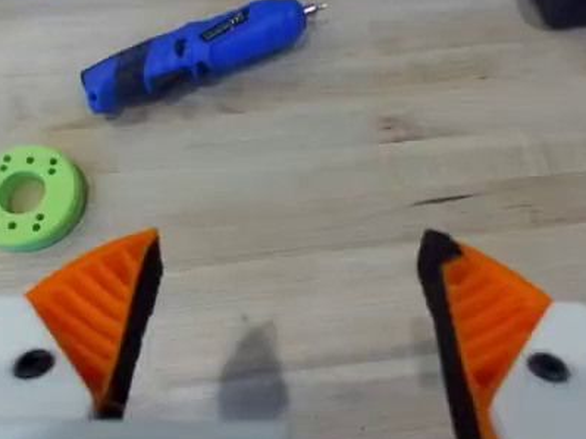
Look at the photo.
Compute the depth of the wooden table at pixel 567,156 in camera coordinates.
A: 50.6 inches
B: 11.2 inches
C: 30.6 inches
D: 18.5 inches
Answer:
D: 18.5 inches
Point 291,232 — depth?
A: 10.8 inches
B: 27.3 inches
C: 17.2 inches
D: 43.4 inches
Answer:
C: 17.2 inches
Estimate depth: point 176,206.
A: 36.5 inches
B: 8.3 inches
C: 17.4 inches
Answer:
C: 17.4 inches
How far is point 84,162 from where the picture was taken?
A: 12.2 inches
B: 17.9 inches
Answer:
B: 17.9 inches
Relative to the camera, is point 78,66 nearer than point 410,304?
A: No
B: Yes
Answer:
A: No
